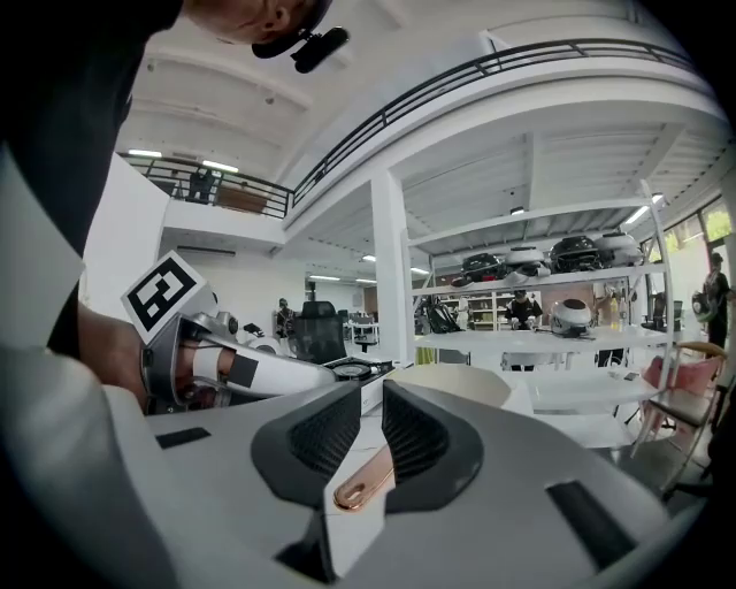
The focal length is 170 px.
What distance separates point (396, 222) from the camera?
4.698 ft

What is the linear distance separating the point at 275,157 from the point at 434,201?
5.156 metres

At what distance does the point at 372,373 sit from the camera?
508mm

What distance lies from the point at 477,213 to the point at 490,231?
1.981 m

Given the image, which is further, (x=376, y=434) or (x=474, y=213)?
(x=474, y=213)

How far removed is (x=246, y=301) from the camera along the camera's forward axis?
3536 millimetres

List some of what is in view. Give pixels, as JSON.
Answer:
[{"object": "handle", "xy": [366, 484]}]

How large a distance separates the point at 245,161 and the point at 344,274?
5.050 m

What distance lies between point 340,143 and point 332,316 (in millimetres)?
2644

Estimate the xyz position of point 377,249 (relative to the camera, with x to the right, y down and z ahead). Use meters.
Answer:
(0.068, -0.417, 1.496)

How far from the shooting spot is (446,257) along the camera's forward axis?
175.5 centimetres

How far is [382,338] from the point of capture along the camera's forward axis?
1.454 meters

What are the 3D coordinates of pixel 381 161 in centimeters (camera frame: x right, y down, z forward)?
(10.9, -132.2, 145.5)

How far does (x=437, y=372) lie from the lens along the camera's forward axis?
0.480 meters

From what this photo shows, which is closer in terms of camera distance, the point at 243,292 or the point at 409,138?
the point at 409,138

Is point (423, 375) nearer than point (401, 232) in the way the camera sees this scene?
Yes

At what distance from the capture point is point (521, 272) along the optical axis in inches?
33.77

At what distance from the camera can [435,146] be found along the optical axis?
43.94 inches
